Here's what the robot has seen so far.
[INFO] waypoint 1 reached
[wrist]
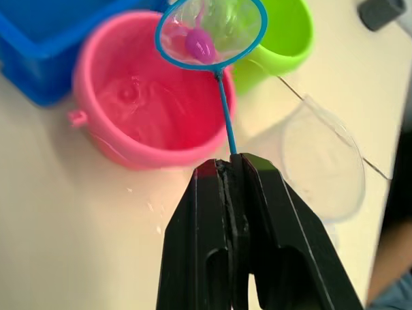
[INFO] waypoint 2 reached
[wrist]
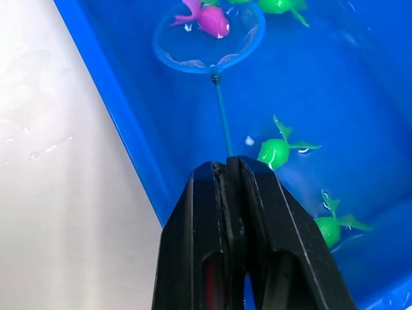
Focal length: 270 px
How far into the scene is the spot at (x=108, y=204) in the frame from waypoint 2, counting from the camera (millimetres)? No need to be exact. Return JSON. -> {"value_mm": 177}
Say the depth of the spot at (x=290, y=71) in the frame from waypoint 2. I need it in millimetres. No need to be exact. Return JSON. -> {"value_mm": 186}
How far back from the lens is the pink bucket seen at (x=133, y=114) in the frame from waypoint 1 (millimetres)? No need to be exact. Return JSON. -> {"value_mm": 245}
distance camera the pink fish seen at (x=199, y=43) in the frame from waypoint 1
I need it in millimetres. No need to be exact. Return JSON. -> {"value_mm": 176}
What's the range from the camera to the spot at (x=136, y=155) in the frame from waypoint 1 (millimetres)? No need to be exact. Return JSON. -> {"value_mm": 173}
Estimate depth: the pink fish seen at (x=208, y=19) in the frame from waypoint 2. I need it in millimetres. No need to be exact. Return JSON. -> {"value_mm": 166}
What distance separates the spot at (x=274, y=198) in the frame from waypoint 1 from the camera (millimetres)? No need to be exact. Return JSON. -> {"value_mm": 65}
